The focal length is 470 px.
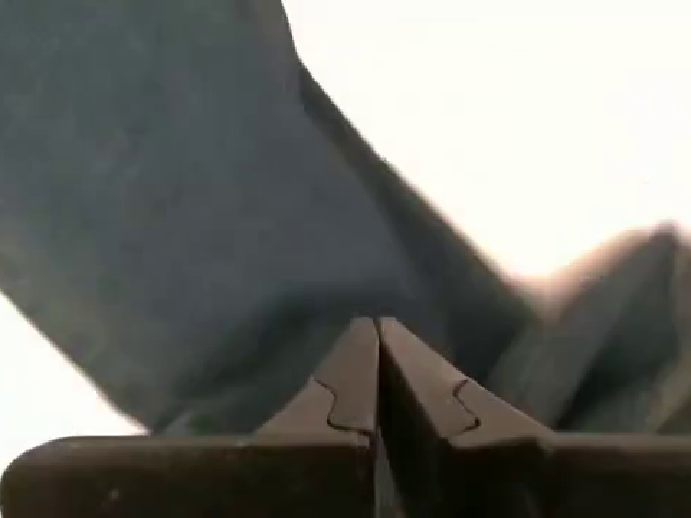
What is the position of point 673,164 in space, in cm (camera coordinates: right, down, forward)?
(16.4, -4.7, 23.8)

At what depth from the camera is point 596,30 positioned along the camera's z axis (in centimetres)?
23.5

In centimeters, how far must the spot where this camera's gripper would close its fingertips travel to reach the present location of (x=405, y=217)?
14.5

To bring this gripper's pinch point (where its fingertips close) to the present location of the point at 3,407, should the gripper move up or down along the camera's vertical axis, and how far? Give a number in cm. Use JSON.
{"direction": "down", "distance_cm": 7.1}

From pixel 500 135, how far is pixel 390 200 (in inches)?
2.55

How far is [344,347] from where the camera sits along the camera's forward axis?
0.086 meters

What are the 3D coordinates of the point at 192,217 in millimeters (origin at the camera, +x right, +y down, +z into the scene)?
(-79, -21, 237)

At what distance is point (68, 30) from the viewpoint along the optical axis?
228mm

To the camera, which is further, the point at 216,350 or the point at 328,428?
the point at 216,350

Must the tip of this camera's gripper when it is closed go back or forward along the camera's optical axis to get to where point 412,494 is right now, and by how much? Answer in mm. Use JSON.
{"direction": "back", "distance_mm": 36}

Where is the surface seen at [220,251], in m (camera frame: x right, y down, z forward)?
(-0.064, -0.004, 0.237)

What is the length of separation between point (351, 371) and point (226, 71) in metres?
0.201

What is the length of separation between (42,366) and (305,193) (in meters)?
0.189

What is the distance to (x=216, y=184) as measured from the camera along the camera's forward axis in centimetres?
23.5

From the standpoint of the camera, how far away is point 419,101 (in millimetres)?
243

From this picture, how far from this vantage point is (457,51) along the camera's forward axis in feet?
0.788

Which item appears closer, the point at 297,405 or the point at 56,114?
the point at 297,405

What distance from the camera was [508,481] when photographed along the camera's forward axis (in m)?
0.041

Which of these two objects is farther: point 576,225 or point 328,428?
point 576,225

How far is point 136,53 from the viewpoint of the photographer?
229 millimetres

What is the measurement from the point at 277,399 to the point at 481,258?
0.128 metres

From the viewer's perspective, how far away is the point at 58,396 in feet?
0.880

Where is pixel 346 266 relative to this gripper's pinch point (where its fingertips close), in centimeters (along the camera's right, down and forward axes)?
(-0.6, -1.5, 12.9)

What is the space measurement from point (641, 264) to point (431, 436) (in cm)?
22.7

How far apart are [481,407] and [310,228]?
0.180m
